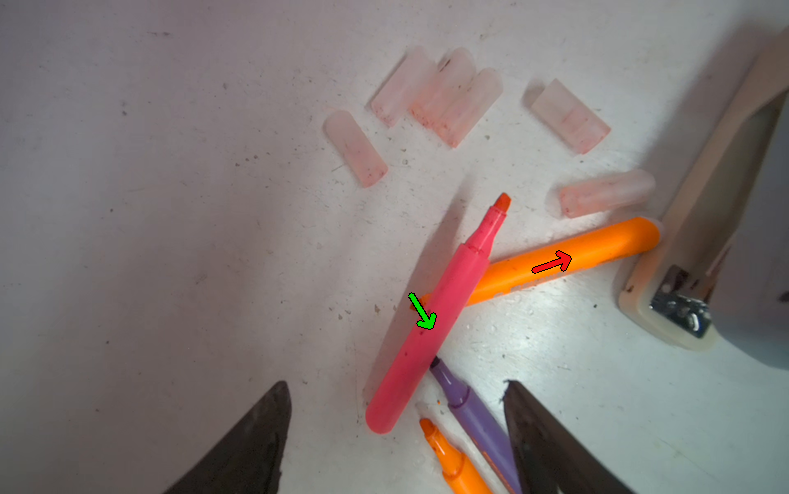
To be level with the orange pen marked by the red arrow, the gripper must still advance 5.0cm.
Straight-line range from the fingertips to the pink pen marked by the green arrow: 4.0cm.
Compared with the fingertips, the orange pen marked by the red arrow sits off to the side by 8.1cm to the right.
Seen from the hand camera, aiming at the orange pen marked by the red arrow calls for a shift up.
